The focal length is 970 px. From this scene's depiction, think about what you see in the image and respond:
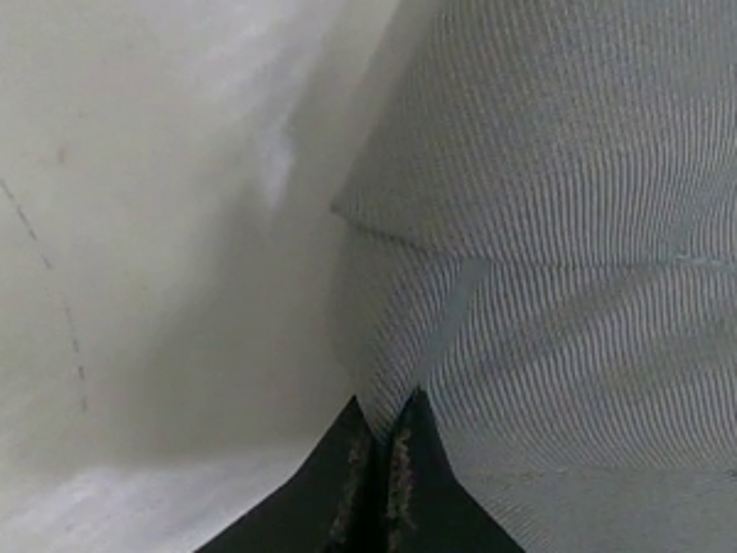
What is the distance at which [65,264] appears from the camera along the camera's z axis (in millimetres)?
127

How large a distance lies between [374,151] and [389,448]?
0.134 feet

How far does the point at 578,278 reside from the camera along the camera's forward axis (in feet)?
0.468

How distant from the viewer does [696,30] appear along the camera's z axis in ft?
0.446

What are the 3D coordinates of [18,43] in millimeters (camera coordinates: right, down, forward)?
(-41, -27, 115)

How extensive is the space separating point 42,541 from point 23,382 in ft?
0.088

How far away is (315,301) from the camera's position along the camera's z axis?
0.140 metres

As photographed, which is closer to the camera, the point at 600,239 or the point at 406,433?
the point at 406,433

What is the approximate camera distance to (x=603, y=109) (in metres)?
0.134

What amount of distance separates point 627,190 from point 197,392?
69 mm

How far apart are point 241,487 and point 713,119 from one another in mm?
91

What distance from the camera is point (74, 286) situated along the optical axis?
5.07 inches

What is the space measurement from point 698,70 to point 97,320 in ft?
0.301

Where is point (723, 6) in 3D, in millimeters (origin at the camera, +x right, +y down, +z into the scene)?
(51, -39, 136)

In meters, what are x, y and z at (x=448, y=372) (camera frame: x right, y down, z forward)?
(0.012, 0.014, 0.144)

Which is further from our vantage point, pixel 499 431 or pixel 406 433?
pixel 499 431

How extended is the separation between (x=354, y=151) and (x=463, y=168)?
1.5 cm

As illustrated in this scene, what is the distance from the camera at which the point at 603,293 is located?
0.145 metres

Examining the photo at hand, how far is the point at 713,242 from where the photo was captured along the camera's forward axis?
0.148m

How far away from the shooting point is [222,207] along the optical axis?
5.13 inches
